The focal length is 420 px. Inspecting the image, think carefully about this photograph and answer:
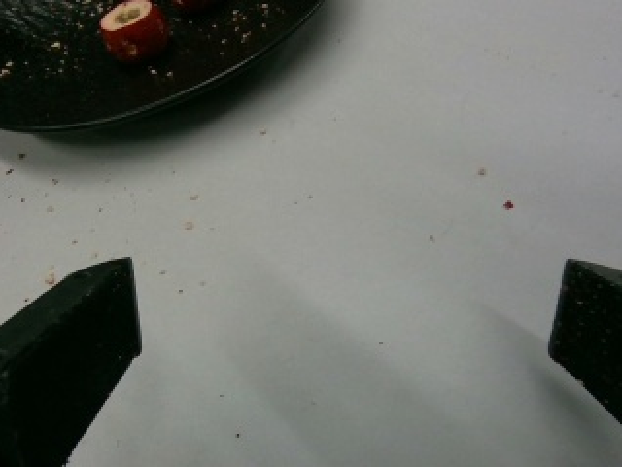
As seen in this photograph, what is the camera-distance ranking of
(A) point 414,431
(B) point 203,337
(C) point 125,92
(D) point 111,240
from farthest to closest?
(C) point 125,92 > (D) point 111,240 > (B) point 203,337 > (A) point 414,431

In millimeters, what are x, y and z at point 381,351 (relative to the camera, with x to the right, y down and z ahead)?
(19, 32, 114)

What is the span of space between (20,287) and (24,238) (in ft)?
0.08

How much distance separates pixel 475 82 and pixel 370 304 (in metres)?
0.10

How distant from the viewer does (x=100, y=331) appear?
0.07m

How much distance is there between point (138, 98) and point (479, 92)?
135 mm

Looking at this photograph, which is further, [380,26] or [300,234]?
[380,26]

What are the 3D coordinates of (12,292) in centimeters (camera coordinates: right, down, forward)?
(-10.8, 2.1, 15.0)

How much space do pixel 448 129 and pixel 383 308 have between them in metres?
0.07

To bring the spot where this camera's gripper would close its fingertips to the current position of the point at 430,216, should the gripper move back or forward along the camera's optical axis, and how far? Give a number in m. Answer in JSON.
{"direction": "forward", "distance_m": 0.022}

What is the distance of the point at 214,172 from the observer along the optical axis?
0.16 meters

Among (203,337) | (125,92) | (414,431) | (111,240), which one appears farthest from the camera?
(125,92)

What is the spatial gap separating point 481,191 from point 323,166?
0.179ft

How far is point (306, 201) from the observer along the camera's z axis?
5.83 inches

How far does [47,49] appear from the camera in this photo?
22.4 centimetres

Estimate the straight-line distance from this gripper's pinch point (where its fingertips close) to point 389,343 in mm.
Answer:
28

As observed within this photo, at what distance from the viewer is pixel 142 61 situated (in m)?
0.20

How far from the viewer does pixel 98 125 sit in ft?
0.52

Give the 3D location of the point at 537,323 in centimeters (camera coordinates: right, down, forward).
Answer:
(5.9, 2.4, 11.1)

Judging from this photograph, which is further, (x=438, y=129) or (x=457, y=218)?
(x=438, y=129)

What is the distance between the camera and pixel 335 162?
15.5 cm

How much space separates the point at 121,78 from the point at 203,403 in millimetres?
154

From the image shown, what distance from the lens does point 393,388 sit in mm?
108

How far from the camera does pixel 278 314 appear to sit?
126 millimetres

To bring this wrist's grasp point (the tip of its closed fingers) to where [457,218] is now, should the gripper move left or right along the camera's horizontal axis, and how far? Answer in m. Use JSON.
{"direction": "right", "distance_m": 0.039}

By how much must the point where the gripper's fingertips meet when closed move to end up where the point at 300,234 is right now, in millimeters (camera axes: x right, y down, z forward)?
(-11, -6, 28)
